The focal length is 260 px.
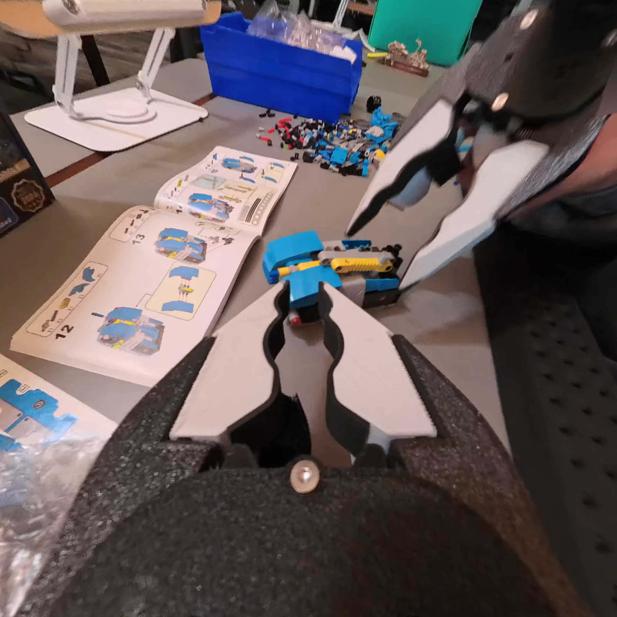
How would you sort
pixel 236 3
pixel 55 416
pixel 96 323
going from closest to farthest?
pixel 55 416 → pixel 96 323 → pixel 236 3

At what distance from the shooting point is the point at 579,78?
12.8cm

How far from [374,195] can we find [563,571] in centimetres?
25.1

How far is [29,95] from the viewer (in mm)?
1805

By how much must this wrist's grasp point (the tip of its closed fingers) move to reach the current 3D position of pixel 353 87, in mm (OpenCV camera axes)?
(86, -407, 342)

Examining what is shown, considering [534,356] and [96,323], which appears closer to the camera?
[96,323]

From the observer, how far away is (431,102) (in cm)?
17.3

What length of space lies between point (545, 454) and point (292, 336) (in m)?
0.20

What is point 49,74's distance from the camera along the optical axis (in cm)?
208.9

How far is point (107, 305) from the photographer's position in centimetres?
20.9

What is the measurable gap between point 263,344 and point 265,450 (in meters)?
0.11

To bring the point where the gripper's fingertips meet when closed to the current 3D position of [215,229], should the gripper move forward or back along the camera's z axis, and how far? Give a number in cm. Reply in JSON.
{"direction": "forward", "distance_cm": 11.3}

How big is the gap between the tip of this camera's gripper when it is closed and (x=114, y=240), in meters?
0.20

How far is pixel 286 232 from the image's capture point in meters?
0.31

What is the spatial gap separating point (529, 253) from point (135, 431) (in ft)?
1.35

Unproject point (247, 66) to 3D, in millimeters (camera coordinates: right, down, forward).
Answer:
(-113, -451, 482)

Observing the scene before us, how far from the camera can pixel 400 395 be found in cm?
7.2

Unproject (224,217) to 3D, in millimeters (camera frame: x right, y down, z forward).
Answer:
(-95, -103, 293)

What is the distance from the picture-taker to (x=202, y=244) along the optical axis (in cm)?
25.0

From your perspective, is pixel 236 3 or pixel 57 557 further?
pixel 236 3

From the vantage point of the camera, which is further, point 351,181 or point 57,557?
point 351,181

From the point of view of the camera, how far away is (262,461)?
0.17 m

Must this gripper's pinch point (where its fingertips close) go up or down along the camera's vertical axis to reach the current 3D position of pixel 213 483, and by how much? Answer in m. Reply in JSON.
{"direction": "down", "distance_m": 0.048}

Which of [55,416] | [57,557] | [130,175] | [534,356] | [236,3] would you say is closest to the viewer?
[57,557]

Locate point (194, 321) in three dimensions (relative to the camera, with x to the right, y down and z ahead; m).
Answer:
(-0.093, 0.011, 0.212)

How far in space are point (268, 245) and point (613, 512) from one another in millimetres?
289

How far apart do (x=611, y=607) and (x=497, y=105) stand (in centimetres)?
27.3
